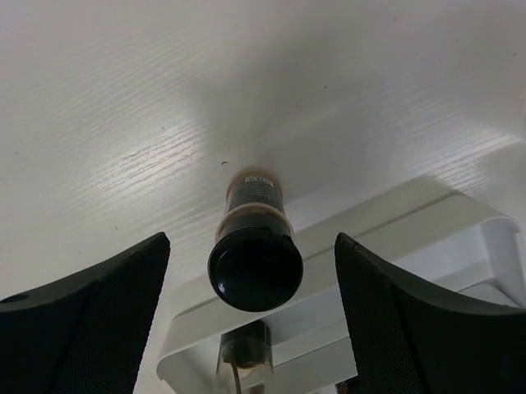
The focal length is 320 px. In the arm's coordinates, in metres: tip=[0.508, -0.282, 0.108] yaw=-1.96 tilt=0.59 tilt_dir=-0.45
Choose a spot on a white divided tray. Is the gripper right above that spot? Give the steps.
White divided tray: at (439, 234)
Where the gripper would land: (249, 235)
Gap right in the image ≈ 0.121 m
Gap up in the image ≈ -0.021 m
Image right, in the arm's axes = (cos(yaw), sin(yaw)) = (cos(-1.96), sin(-1.96)) = (-0.379, -0.925)
Image up, in the arm's axes = (-sin(yaw), cos(yaw)) = (0.925, -0.379)
Move = gap right × image right + gap up × image up = 0.121 × (-0.379, -0.925) + (-0.021) × (0.925, -0.379) = (-0.065, -0.104) m
Goal = tip + move = (0.508, -0.282) + (-0.065, -0.104) = (0.443, -0.386) m
Distance to move = √((-0.065)² + (-0.104)²) = 0.123 m
Lined up (within 0.02 m)? 0.123 ≥ 0.02, so no
